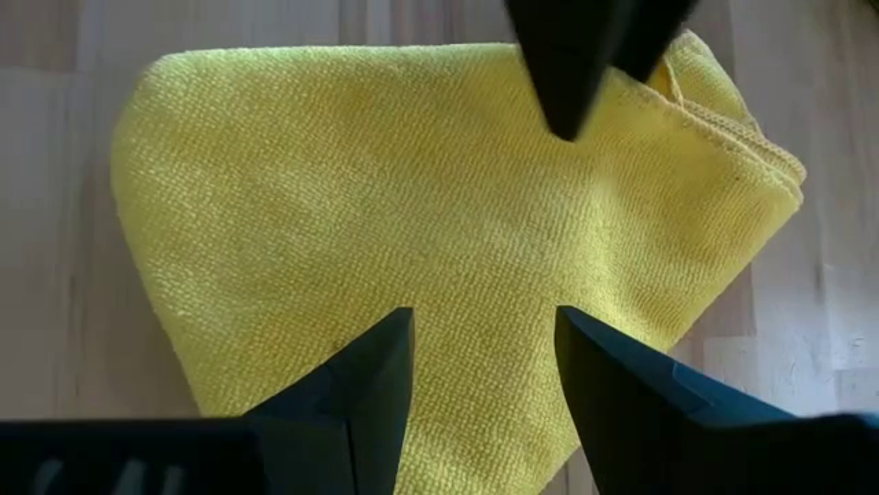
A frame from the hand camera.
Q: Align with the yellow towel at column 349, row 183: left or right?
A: Left
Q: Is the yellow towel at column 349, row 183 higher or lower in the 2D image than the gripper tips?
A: Higher
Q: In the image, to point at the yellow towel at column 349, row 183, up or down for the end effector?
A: Up
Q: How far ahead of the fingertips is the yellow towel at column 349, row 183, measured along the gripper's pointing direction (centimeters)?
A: 5.3 centimeters
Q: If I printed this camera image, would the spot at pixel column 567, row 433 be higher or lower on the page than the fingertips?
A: Lower
